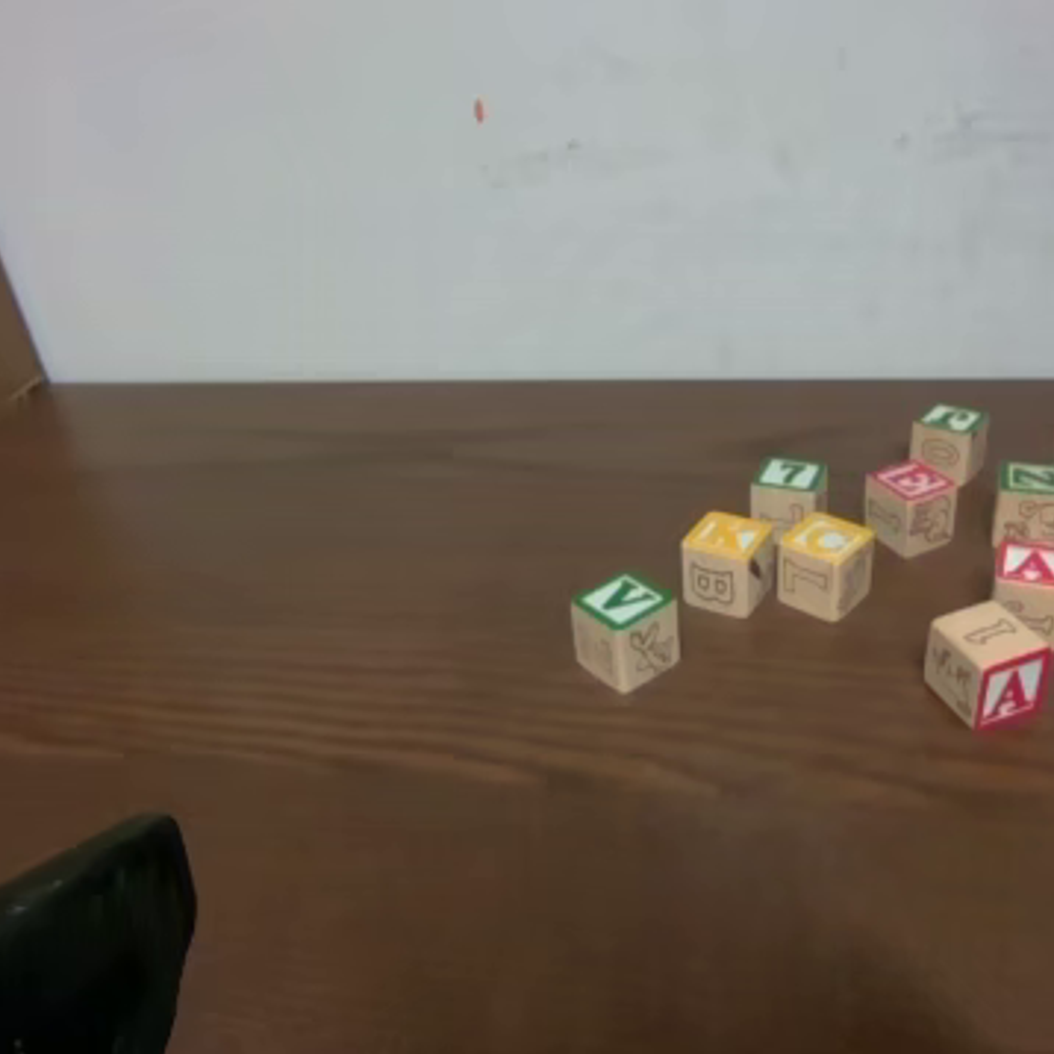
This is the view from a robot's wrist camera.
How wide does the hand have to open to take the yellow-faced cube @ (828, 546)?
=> 40mm
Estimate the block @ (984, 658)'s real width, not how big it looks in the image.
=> 49mm
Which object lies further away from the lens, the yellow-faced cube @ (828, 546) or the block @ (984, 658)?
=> The yellow-faced cube
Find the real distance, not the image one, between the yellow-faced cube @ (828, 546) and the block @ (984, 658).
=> 84mm
